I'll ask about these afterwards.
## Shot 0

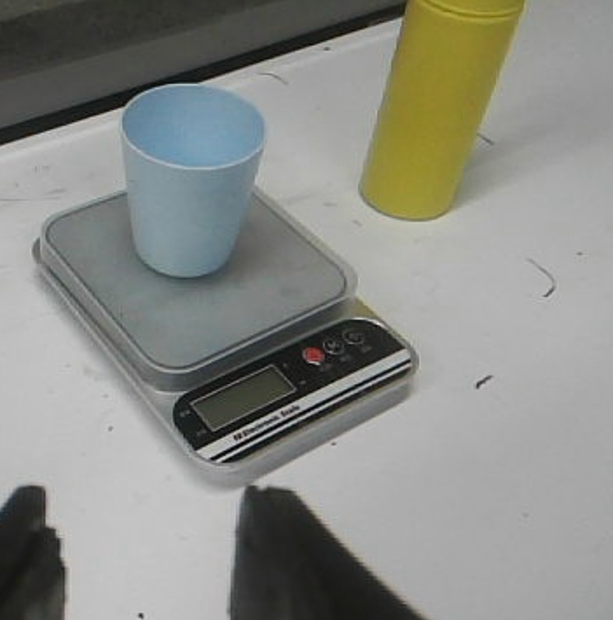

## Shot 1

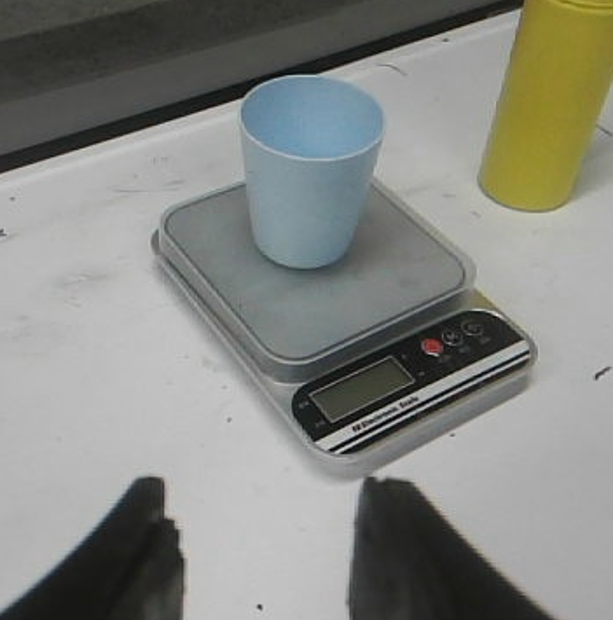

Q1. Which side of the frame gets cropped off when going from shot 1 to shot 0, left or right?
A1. Left.

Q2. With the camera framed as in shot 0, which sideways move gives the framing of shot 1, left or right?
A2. Left.

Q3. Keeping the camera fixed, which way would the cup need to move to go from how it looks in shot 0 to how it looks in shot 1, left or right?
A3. Right.

